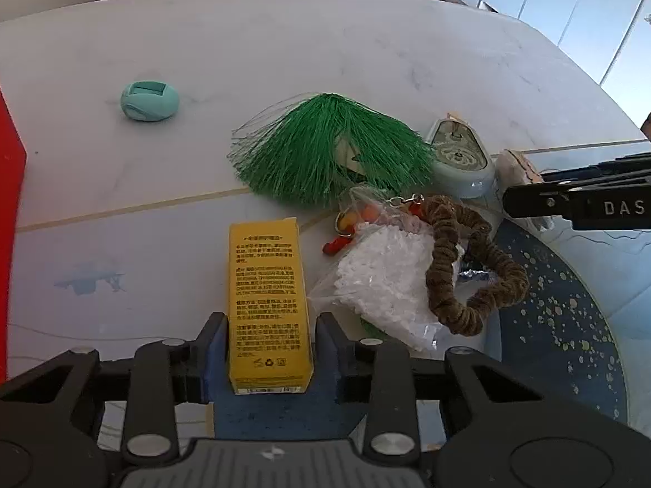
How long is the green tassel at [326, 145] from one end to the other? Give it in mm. It measures roughly 115 millimeters.
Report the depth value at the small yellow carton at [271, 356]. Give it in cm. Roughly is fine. It's about 15 centimeters away.
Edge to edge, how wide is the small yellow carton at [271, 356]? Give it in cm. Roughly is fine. It's about 3 centimeters across.
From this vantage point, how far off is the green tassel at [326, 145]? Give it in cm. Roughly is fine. It's roughly 22 centimeters from the lens.
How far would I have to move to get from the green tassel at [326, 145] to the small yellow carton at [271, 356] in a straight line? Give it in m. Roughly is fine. roughly 0.12 meters
